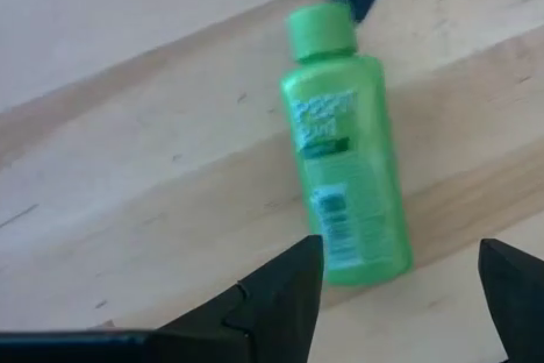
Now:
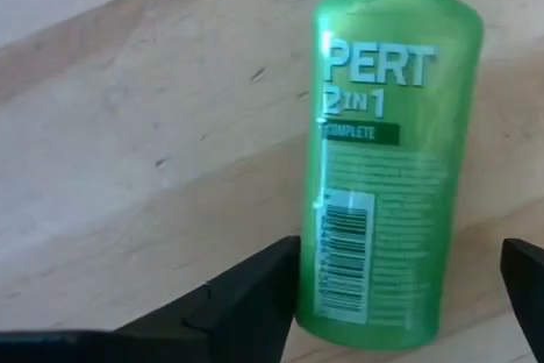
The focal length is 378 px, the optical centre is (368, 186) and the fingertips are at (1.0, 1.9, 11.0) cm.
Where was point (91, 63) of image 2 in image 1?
[120, 97]
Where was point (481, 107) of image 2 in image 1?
[396, 117]
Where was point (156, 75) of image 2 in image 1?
[167, 102]
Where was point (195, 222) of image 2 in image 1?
[204, 197]
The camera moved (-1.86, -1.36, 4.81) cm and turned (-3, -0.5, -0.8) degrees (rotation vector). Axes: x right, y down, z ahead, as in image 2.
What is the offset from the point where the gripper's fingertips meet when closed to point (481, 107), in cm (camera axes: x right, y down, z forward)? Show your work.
Match in image 1: (396, 117)
Lens distortion: small
Corrected for the turn = (396, 117) rotated by (3, 0.5, 0.8) degrees = (401, 97)
Parallax in x = 401 - 481 = -80 px
Pixels from centre = 401 - 368 = 33 px
Depth = (focal length × move right - pixels from centre × move ahead) / parallax = (378 × (-1.86) - 33 × 4.81) / (-80) = (-703.08 - 158.73) / (-80) = -861.81 / (-80) = 10.8 cm
Right of the camera = (x - centre x) × depth / focal length = (481 - 368) × 10.8 / 378 = 3.2 cm
Down from the camera = (y - centre y) × depth / focal length = (107 - 186) × 10.8 / 378 = -2.3 cm
Offset = (right, down, depth) - fingertips = (3.2, -2.3, 10.8) - (1.0, 1.9, 11.0) = (2.2, -4.2, -0.2) cm
Is that point where the fingertips would close? no
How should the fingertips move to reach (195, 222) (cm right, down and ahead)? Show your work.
Match in image 1: (204, 197)
Lens distortion: small
Corrected for the turn = (204, 197) rotated by (3, 0.5, 0.8) degrees = (208, 175)
Parallax in y = 175 - 222 = -47 px
Pixels from centre = 175 - 186 = -11 px
Depth = (focal length × move down - pixels from centre × move ahead) / parallax = (378 × (-1.36) - (-11) × 4.81) / (-47) = (-514.08 - (-52.91)) / (-47) = -461.17 / (-47) = 9.8 cm
Right of the camera = (x - centre x) × depth / focal length = (195 - 368) × 9.8 / 378 = -4.5 cm
Down from the camera = (y - centre y) × depth / focal length = (222 - 186) × 9.8 / 378 = 0.9 cm
Offset = (right, down, depth) - fingertips = (-4.5, 0.9, 9.8) - (1.0, 1.9, 11.0) = (-5.5, -1.0, -1.2) cm
Is that point where the fingertips would close? no
